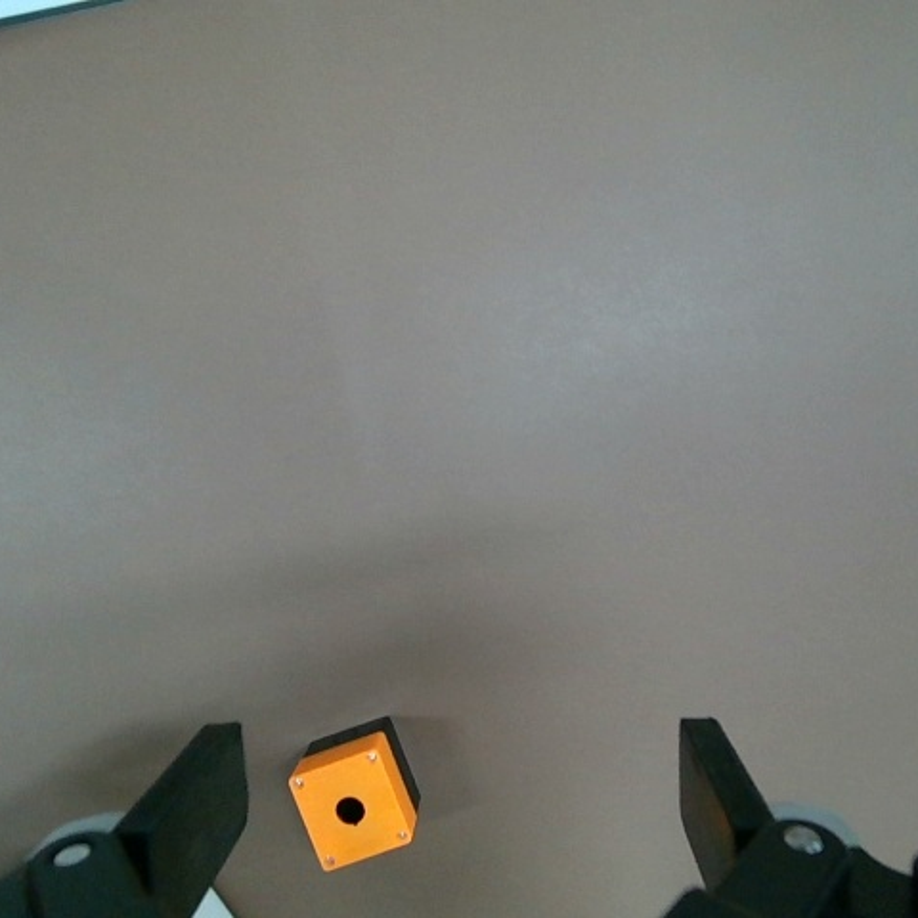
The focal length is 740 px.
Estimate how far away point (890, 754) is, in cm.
60.8
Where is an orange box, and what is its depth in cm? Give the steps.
Location: (354, 792)
Edges: (333, 736), (376, 855)
Apparent size = sqrt((376 - 333)**2 + (855 - 736)**2) = 127 px
Actual size ~ 9.4 cm
Depth = focal length * actual size / apparent size = 740 * 9.4 / 127 = 54.8 cm
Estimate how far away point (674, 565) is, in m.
0.60
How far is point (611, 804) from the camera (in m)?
0.61
